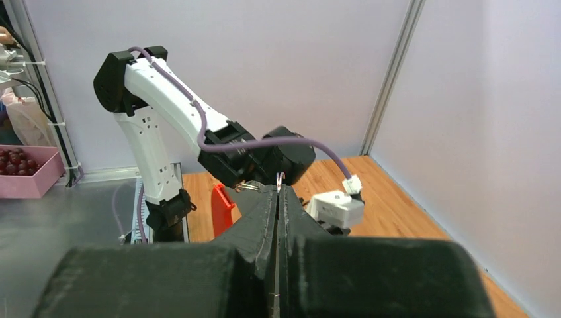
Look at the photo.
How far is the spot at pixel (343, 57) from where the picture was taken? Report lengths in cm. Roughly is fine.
About 91 centimetres from the camera.

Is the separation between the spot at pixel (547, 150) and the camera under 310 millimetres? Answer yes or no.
no

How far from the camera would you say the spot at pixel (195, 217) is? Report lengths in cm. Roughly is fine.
It's roughly 76 centimetres from the lens.

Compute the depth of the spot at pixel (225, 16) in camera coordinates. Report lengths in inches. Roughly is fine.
29 inches or so.

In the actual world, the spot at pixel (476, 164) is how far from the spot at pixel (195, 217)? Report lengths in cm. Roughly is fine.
Roughly 76 centimetres in a straight line.

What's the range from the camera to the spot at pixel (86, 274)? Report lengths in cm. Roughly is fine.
Roughly 3 centimetres.

